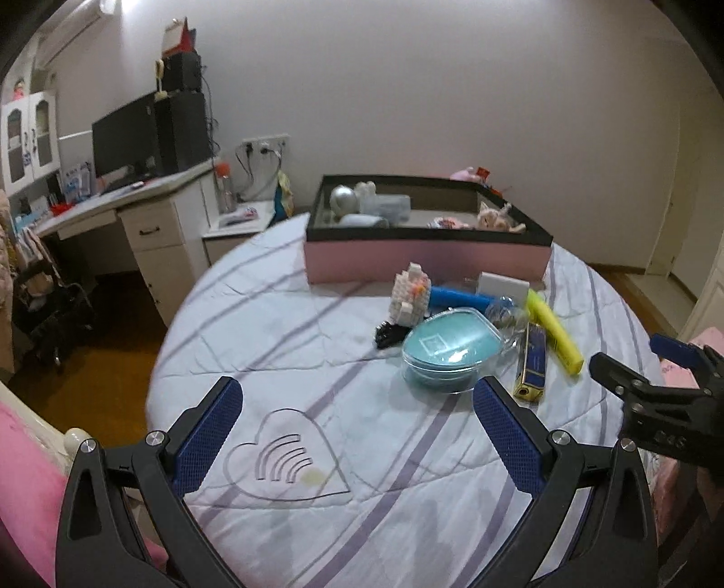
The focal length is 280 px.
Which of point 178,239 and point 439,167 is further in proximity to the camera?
point 439,167

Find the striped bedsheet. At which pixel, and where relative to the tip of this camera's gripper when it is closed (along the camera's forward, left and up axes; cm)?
(281, 343), offset (7.7, 5.7, 0.0)

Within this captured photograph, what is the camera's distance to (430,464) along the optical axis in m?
0.130

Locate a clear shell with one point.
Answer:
[448, 353]

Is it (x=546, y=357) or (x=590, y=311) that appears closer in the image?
(x=546, y=357)

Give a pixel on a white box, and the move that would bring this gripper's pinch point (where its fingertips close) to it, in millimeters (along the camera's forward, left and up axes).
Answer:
[502, 284], offset (98, -133, 47)

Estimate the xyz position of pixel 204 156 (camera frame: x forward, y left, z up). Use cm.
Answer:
(105.1, 71.3, 66.6)

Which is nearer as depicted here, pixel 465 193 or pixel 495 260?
pixel 495 260

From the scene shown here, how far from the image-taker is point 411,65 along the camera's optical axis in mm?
967

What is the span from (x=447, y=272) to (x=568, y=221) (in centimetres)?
190.2

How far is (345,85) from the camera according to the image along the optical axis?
1.030m

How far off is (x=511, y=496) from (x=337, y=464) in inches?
3.99

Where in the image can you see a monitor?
[126,139]

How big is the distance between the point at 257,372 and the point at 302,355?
0.115 ft

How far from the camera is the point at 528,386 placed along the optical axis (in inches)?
6.17

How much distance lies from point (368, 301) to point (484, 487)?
17.9 cm

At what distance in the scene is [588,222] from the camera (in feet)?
4.815

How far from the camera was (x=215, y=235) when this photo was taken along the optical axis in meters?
1.054

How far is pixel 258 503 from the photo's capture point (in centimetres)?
11.0

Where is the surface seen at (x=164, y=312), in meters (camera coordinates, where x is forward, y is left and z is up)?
(1.090, 0.903, -0.070)

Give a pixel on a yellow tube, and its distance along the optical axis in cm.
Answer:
(555, 331), 19.2 cm

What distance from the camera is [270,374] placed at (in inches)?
7.15

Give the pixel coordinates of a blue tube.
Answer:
[456,299]
